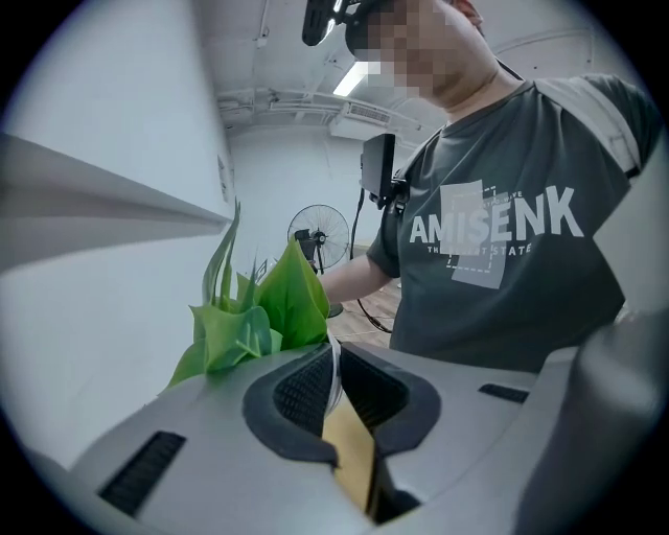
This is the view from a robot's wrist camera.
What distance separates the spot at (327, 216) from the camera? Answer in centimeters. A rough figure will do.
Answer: ~194 centimeters
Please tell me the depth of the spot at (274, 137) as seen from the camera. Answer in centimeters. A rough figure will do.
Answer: ~213 centimeters
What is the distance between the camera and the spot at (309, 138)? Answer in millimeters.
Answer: ~2343 millimeters
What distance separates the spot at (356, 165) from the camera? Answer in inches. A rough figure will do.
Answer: ~108 inches
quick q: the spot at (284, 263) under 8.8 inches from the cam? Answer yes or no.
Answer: yes
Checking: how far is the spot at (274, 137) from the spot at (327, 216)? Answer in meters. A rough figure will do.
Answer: ~1.83 meters
